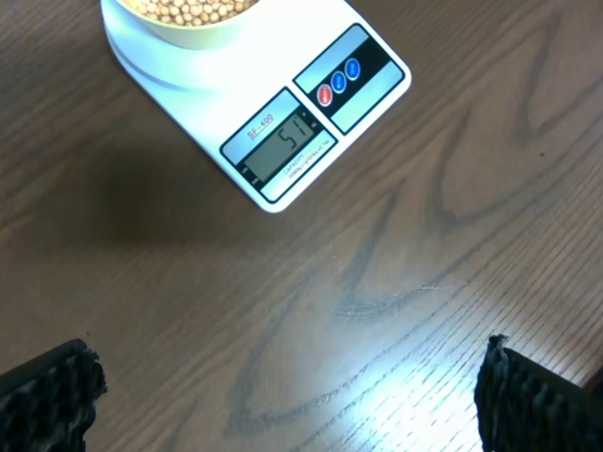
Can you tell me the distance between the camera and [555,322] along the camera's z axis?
304mm

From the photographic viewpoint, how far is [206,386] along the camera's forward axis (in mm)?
286

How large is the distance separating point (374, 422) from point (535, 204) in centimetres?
20.3

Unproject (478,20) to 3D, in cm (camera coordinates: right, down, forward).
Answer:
(14.2, -16.6, 33.0)

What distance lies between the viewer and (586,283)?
0.308 metres

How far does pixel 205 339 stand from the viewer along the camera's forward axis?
290 millimetres

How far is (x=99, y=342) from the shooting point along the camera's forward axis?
28.6 centimetres

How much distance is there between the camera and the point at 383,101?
11.92 inches

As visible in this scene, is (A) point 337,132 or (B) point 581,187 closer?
(A) point 337,132

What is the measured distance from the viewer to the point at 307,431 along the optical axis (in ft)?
0.938

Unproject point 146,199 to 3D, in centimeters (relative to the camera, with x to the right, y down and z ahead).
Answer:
(-11.6, -2.0, 30.0)

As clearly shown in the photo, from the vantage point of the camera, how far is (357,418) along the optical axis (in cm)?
28.9

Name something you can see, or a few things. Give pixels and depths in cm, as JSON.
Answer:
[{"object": "scale", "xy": [216, 97], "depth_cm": 28.7}]

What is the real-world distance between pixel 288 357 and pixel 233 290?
0.062 meters

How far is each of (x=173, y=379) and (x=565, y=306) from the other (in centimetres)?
29.2

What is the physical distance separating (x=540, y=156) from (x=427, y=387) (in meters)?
0.196

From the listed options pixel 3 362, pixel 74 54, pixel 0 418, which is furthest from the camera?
pixel 74 54

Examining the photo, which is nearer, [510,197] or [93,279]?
[93,279]
